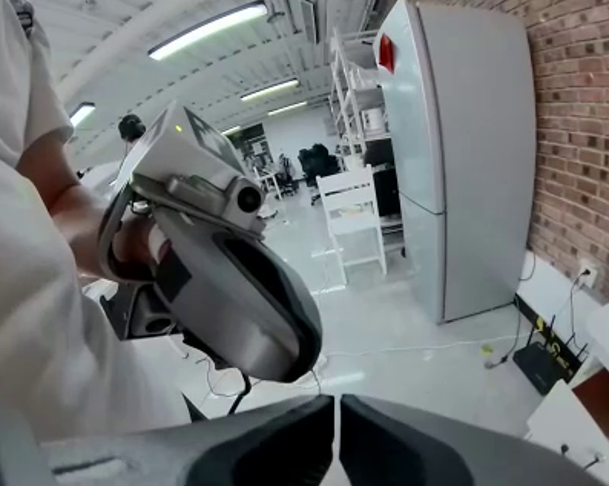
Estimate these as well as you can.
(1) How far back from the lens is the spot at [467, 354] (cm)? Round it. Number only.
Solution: 94
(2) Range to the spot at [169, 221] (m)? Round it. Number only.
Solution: 0.12
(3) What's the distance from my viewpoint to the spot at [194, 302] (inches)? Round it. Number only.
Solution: 4
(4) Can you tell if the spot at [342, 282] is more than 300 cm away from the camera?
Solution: No.
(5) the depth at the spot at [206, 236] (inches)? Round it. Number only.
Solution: 5
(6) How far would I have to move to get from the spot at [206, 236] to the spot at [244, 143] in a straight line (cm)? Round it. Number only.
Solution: 590
